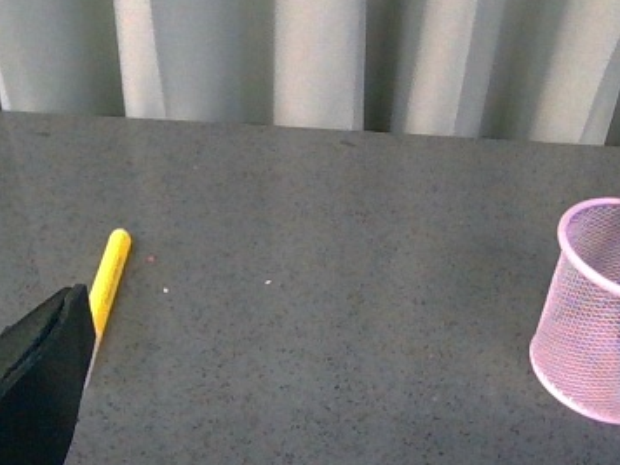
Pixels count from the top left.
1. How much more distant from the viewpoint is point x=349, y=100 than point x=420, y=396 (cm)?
Point x=349, y=100 is farther by 23.8 centimetres.
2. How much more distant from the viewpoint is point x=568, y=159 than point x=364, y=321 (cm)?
Point x=568, y=159 is farther by 18.9 centimetres.
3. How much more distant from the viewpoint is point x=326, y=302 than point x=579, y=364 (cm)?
Point x=326, y=302 is farther by 8.2 centimetres.
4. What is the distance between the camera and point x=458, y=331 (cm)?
45.4 centimetres.
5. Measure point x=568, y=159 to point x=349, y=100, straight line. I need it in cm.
About 21.2 centimetres apart.
